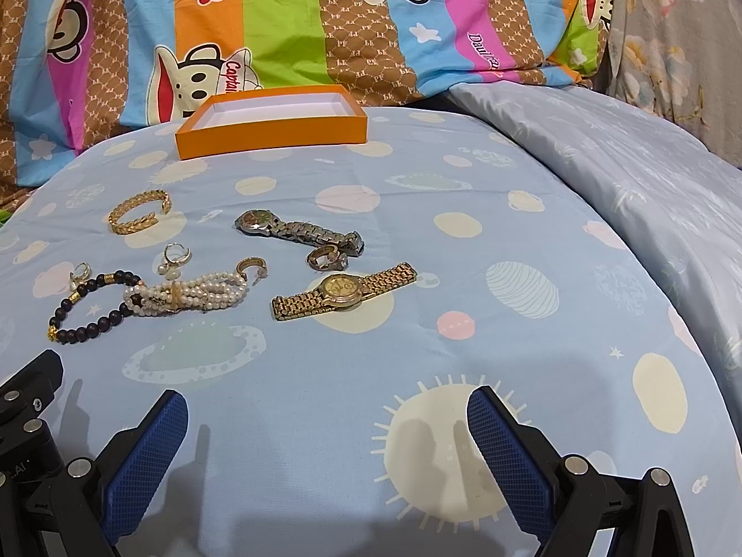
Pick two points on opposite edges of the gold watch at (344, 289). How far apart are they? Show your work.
Real size: about 8.1 cm
Edges: (272, 304), (416, 276)
Apparent size = sqrt((416 - 272)^2 + (304 - 276)^2) = 147 px
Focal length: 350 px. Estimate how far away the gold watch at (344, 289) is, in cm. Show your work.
Distance from the camera = focal length * real size / apparent size = 350 * 8.1 / 147 = 19.3 cm
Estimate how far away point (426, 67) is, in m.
0.489
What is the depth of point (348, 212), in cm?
24.3
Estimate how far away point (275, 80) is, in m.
0.535
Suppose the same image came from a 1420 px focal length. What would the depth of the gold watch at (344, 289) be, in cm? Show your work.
Distance from the camera = focal length * real size / apparent size = 1420 * 8.1 / 147 = 78.2 cm
